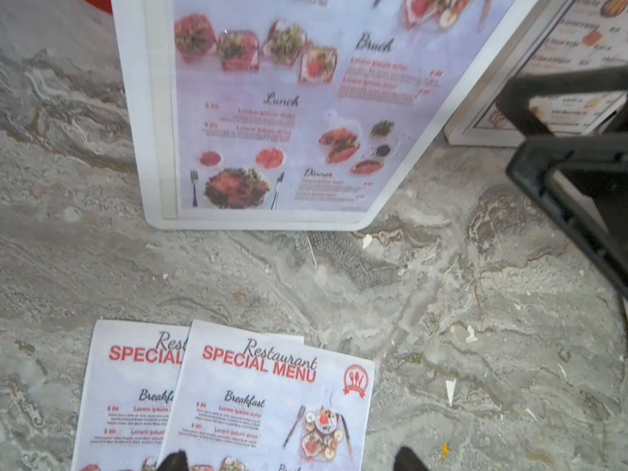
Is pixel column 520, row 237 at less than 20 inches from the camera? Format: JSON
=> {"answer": true}
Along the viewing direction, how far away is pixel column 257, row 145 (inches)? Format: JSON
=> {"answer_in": 7.6}
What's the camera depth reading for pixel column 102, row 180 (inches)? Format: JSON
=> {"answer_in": 9.3}
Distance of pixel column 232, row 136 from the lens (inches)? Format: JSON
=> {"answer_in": 7.3}
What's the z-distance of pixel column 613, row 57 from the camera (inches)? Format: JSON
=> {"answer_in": 12.1}
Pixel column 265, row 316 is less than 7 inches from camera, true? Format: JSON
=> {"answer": false}
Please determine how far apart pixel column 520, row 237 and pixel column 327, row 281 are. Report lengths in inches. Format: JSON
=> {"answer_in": 8.0}
